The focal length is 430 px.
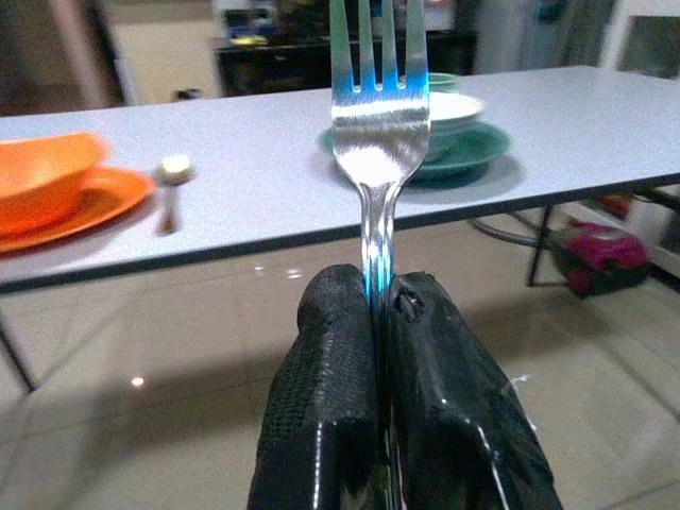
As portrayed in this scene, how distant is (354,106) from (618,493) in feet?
3.32

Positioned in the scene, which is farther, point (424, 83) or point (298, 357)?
point (424, 83)

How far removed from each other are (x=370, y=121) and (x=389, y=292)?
2.01 inches

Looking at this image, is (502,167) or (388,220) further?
(502,167)

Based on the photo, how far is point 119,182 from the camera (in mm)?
464

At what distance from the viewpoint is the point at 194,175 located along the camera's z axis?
520 mm

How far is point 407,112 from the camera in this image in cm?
11.7

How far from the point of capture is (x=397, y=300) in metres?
0.08

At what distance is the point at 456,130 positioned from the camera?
0.46 metres

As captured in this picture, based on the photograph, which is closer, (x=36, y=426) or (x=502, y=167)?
(x=502, y=167)

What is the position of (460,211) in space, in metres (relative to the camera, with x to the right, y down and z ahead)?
(0.116, -0.041, 0.427)

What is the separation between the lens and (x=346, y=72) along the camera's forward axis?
120mm

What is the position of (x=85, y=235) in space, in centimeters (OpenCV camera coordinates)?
(-23.9, -1.7, 40.2)

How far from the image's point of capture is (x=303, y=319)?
80mm

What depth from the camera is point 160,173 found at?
50.3cm

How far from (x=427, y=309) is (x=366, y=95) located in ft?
0.23

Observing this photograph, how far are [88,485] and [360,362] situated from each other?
1.04m

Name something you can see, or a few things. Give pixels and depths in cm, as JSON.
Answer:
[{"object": "silver fork", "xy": [379, 139], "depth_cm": 11.7}]
